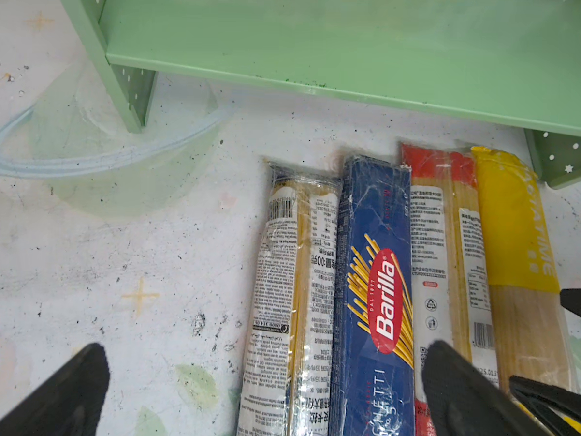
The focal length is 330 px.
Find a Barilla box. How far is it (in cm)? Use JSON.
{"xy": [371, 433], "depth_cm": 25.9}
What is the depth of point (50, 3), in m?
0.396
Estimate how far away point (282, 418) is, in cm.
25.8
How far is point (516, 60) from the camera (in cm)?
29.7
